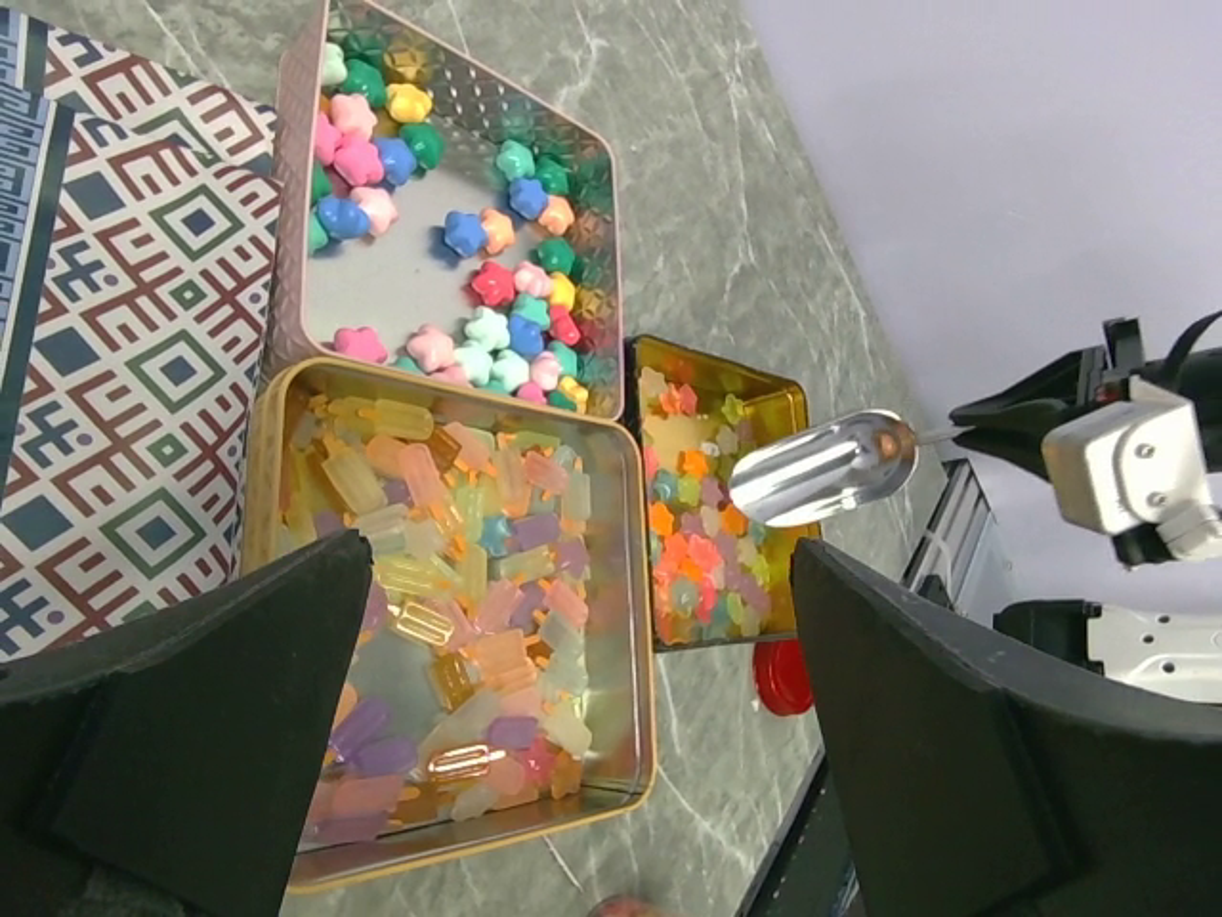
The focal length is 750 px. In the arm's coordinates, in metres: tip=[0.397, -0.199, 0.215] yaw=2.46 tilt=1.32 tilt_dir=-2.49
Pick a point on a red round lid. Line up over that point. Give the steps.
Red round lid: at (783, 682)
Where the gripper would land: (257, 629)
Gap right in the picture ~ 0.347 m
Gap up in the picture ~ -0.003 m
Picture right, in the arm's axes = (cos(yaw), sin(yaw)) = (cos(2.46), sin(2.46)) = (-0.777, 0.630)
Picture up, in the arm's axes = (-sin(yaw), cos(yaw)) = (-0.630, -0.777)
Move = gap right * picture right + gap up * picture up = 0.347 * (-0.777, 0.630) + (-0.003) * (-0.630, -0.777) = (-0.268, 0.221) m
Target = tip + move = (0.397, -0.199) + (-0.268, 0.221) = (0.129, 0.022) m
Distance to move = sqrt((-0.268)**2 + 0.221**2) = 0.347 m
Lined up already (within 0.02 m)? 0.347 >= 0.02, so no
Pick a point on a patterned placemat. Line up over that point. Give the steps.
Patterned placemat: at (138, 247)
Where the gripper would land: (257, 629)
Gap right in the picture ~ -0.068 m
Gap up in the picture ~ 0.138 m
Picture right, in the arm's axes = (cos(yaw), sin(yaw)) = (cos(2.46), sin(2.46)) = (-0.777, 0.630)
Picture up, in the arm's axes = (-sin(yaw), cos(yaw)) = (-0.630, -0.777)
Move = gap right * picture right + gap up * picture up = -0.068 * (-0.777, 0.630) + 0.138 * (-0.630, -0.777) = (-0.034, -0.150) m
Target = tip + move = (0.397, -0.199) + (-0.034, -0.150) = (0.363, -0.349) m
Distance to move = sqrt((-0.034)**2 + (-0.150)**2) = 0.154 m
Lined up already (within 0.02 m)? 0.154 >= 0.02, so no
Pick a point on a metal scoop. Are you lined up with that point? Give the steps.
Metal scoop: at (846, 463)
Where the gripper would land: (257, 629)
Gap right in the picture ~ 0.293 m
Gap up in the picture ~ 0.118 m
Picture right, in the arm's axes = (cos(yaw), sin(yaw)) = (cos(2.46), sin(2.46)) = (-0.777, 0.630)
Picture up, in the arm's axes = (-sin(yaw), cos(yaw)) = (-0.630, -0.777)
Move = gap right * picture right + gap up * picture up = 0.293 * (-0.777, 0.630) + 0.118 * (-0.630, -0.777) = (-0.302, 0.093) m
Target = tip + move = (0.397, -0.199) + (-0.302, 0.093) = (0.095, -0.106) m
Distance to move = sqrt((-0.302)**2 + 0.093**2) = 0.316 m
Lined up (within 0.02 m)? 0.316 >= 0.02, so no
